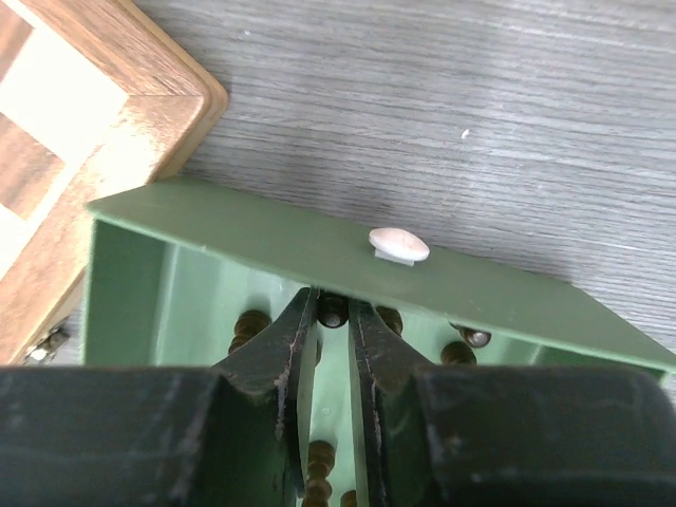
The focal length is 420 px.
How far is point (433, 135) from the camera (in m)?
0.17
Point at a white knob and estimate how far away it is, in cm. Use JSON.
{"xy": [395, 245], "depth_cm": 13.6}
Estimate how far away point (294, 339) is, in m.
0.10
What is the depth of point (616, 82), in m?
0.16
